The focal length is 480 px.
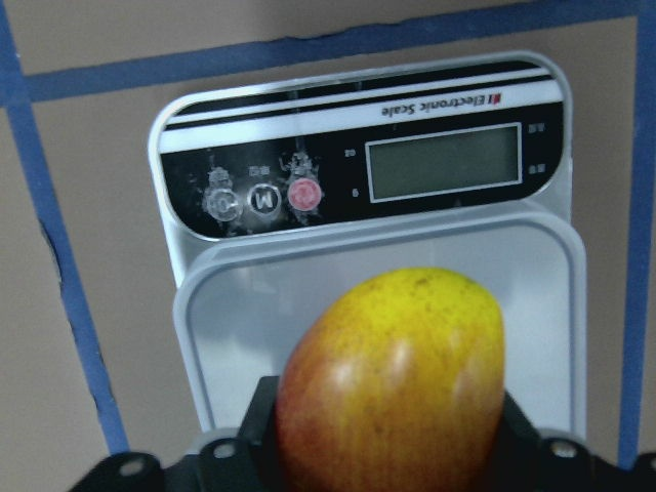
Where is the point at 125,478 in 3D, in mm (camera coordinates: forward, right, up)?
(94, -42, -46)

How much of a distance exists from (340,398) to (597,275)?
15.7 centimetres

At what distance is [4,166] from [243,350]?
12.0 centimetres

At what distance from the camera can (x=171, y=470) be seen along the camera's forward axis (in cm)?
9.9

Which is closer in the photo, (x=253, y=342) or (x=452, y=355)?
(x=452, y=355)

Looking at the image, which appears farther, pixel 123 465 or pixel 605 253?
pixel 605 253

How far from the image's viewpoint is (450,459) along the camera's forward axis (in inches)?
4.47

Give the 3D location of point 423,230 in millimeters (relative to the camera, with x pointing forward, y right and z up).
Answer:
(180, 33, 5)

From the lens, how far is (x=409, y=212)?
192mm

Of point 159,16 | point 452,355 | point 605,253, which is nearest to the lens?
point 452,355

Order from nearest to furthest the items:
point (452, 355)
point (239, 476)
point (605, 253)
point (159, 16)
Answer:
point (239, 476) → point (452, 355) → point (159, 16) → point (605, 253)

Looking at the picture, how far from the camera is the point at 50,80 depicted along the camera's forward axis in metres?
0.182

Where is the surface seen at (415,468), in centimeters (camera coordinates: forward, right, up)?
(11.1, 1.8, -5.2)

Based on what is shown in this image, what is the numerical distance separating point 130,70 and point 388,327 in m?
0.141

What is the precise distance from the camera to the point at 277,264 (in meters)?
0.182

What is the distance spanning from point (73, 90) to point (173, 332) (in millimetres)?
108

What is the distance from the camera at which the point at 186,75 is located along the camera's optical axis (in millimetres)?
183

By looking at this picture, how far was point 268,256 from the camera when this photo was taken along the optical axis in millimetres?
182

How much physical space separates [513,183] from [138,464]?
160mm

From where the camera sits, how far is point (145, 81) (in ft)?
0.601

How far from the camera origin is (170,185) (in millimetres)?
186

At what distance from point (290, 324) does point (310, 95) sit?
88 millimetres
